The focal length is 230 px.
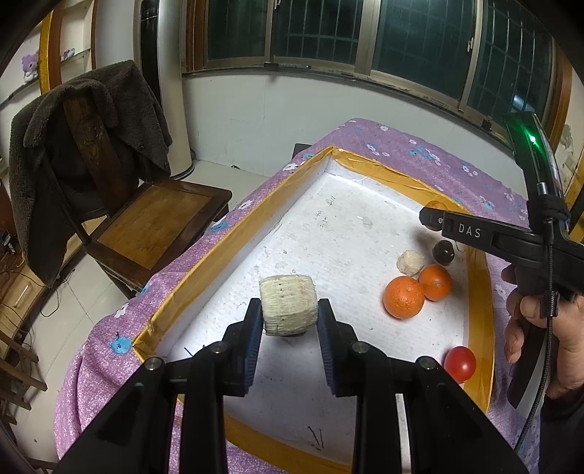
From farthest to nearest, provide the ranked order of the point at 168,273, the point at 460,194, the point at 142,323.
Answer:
1. the point at 460,194
2. the point at 168,273
3. the point at 142,323

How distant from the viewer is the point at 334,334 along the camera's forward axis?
0.085 meters

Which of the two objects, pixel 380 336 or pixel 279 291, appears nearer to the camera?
pixel 279 291

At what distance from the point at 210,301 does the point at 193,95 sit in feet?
6.050

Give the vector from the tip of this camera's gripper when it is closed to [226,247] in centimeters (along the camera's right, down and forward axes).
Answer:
(-4.4, -3.4, 2.1)

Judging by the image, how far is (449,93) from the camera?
803mm

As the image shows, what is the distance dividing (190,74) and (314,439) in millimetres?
1978

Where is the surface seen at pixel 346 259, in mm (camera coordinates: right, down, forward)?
(52, 12, 199)

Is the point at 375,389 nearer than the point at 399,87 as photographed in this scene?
Yes

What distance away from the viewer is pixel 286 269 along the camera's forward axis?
18.4cm

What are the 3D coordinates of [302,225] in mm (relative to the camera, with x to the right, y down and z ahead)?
(12, -20, 220)

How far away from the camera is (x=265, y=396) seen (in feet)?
0.385

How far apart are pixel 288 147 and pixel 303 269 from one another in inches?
54.93

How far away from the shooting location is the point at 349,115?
42.90 inches

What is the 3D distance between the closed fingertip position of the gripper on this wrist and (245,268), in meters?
0.063

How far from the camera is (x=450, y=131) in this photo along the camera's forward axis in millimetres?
867

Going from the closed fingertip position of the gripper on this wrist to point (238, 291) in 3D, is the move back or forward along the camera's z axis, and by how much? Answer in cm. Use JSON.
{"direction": "forward", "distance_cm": 3.4}

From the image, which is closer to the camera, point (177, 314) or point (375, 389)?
point (375, 389)

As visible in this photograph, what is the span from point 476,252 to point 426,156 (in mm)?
302

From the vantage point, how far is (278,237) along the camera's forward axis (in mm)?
206

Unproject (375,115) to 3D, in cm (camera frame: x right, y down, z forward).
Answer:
(47.1, -72.3, 102.5)

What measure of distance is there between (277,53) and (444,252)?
1592mm

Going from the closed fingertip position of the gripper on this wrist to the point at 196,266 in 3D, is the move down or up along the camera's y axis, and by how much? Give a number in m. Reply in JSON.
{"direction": "up", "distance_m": 0.023}

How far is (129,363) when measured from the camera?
10.8cm

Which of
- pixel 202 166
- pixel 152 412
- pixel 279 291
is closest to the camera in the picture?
pixel 152 412

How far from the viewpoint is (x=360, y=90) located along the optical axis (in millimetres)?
965

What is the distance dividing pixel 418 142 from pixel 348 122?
19.5 cm
